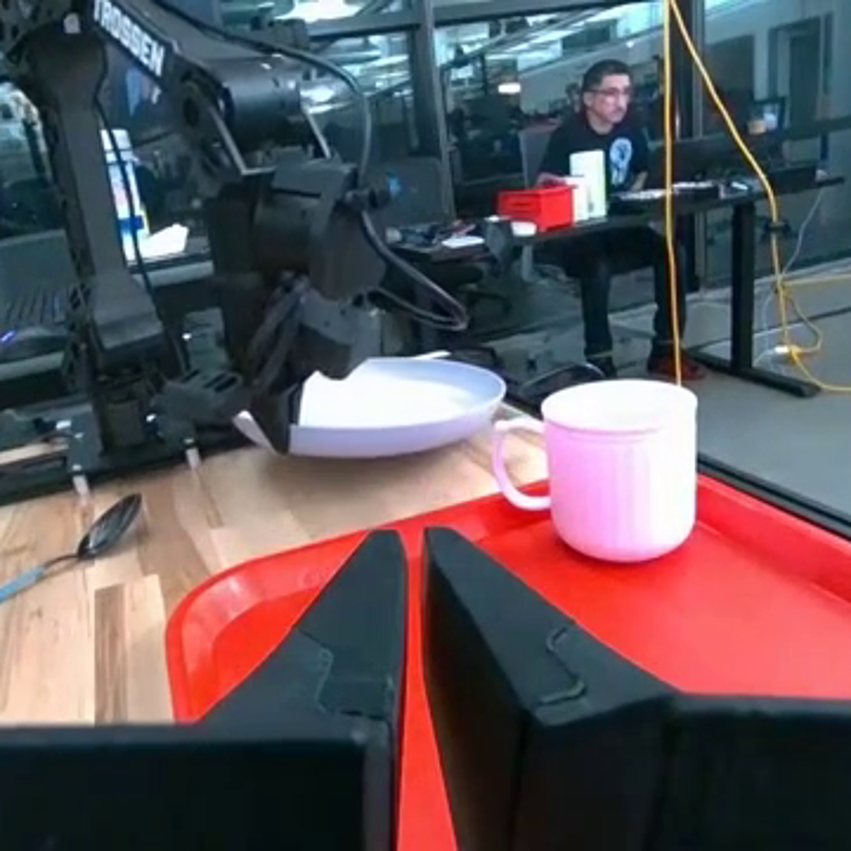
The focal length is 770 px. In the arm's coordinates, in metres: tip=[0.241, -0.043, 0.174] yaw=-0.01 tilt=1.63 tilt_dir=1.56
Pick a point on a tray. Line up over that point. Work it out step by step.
Tray: at (793, 639)
Going straight down, the gripper lands: below the picture
Offset right in the picture ≈ 0.184 m
Offset up in the picture ≈ 0.228 m
Picture right, in the arm's axes = (cos(yaw), sin(yaw)) = (cos(-0.01), sin(-0.01)) = (1.000, -0.010)
Picture up, in the arm's axes = (-sin(yaw), cos(yaw)) = (0.010, 1.000)
Move = offset right · picture right + offset up · picture up = 0.184 · (1.000, -0.010) + 0.228 · (0.010, 1.000) = (0.186, 0.226) m
Target = tip + move = (0.241, -0.043) + (0.186, 0.226) = (0.427, 0.183) m
Distance to move = √(0.186² + 0.226²) = 0.293 m
Lined up to begin with (within 0.02 m)? 0.293 ≥ 0.02, so no
